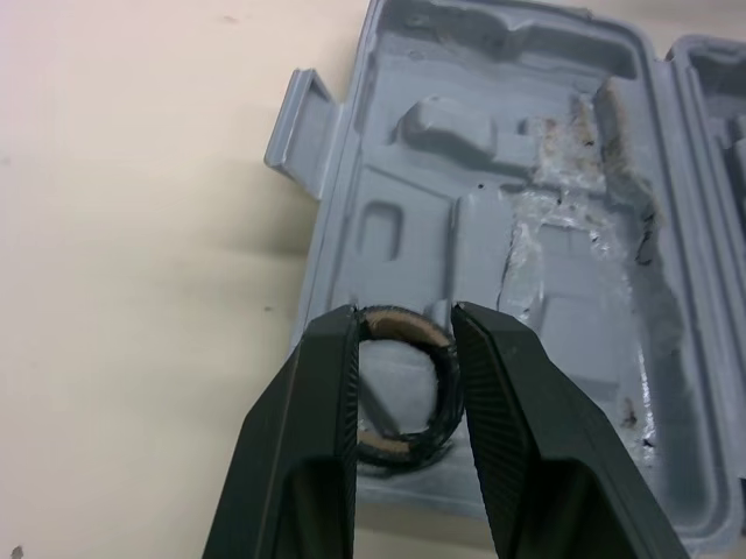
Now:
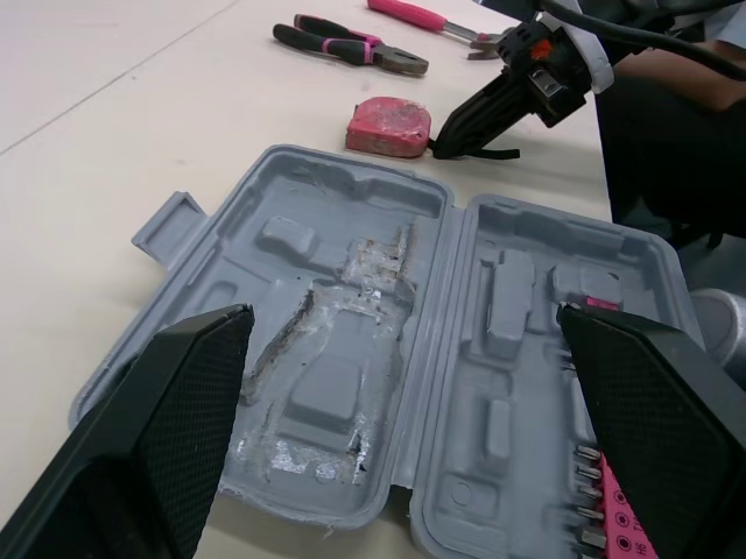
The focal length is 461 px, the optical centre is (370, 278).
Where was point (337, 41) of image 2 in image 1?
out of view
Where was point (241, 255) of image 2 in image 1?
[391, 160]
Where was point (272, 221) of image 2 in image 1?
[427, 105]
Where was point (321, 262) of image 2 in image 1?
[509, 160]
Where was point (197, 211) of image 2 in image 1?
[327, 99]
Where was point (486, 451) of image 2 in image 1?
out of view
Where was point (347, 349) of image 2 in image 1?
[576, 283]
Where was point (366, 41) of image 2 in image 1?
out of view
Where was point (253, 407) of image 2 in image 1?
hidden
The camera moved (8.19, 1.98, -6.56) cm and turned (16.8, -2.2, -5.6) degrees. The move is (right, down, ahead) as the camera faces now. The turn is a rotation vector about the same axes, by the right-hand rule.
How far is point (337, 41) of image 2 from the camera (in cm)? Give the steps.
Same point in image 1: out of view, so can't triangulate
Depth by eye ≈ 42.9 cm
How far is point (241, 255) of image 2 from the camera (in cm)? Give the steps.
Same point in image 1: (391, 160)
Lens distortion: small
Corrected for the turn = (391, 160) rotated by (-16.8, 2.2, 5.6) degrees = (413, 301)
Shift in x = 413 − 241 = 172 px
Pixels from centre = 413 − 370 = 43 px
Depth = (focal length × move right − pixels from centre × move ahead) / shift = (461 × 8.19 − 43 × (-6.56)) / 172 = (3775.59 − (-282.08)) / 172 = 4057.67 / 172 = 23.6 cm
